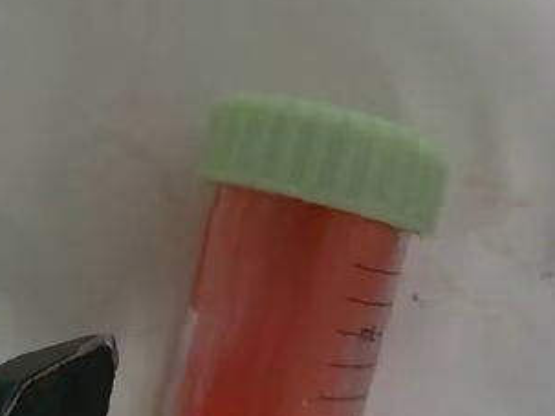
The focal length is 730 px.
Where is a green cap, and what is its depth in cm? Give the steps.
Position in the image: (304, 149)
Opposite edges: (315, 203), (339, 109)
Span in the image = sqrt((339 - 315)^2 + (203 - 109)^2) = 97 px
Actual span: about 1.2 cm
Distance from the camera = focal length * actual span / span in the image = 730 * 1.2 / 97 = 9.0 cm
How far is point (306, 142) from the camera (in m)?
0.089
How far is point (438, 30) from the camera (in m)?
0.108
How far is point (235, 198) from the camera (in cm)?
9.3
